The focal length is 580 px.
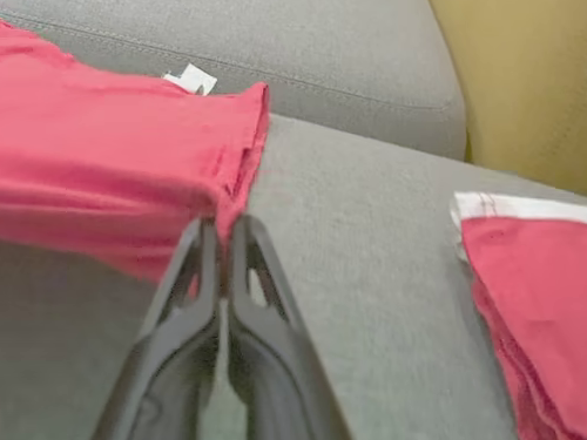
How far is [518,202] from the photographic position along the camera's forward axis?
29.1 centimetres

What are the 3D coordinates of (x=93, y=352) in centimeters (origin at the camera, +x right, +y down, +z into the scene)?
(-7.1, 4.7, 19.9)

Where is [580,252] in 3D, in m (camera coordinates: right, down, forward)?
(0.121, 0.014, 0.264)

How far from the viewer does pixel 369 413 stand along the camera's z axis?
0.216 m

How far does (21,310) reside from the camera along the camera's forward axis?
20.3cm

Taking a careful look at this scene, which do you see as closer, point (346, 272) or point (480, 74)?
point (346, 272)

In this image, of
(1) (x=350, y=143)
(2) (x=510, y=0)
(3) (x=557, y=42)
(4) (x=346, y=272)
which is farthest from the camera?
(2) (x=510, y=0)

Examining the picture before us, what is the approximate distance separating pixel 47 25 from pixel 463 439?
19.15 inches

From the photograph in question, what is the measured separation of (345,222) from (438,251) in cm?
4.8

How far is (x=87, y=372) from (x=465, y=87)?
592 mm

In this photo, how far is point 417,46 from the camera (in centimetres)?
62.7

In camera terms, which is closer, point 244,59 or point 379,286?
point 379,286

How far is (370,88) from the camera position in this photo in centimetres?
54.7

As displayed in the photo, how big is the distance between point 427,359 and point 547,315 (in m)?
0.049

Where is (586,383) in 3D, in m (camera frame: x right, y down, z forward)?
(0.100, 0.056, 0.217)

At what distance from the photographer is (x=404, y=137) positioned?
55.8cm

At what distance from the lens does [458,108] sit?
58.7cm

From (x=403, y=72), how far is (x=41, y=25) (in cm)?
35.0

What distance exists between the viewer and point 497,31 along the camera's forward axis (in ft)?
2.089

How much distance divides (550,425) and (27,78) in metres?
0.284

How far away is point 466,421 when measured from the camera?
0.226 metres

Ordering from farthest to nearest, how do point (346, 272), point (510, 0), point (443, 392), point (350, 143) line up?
point (510, 0), point (350, 143), point (346, 272), point (443, 392)
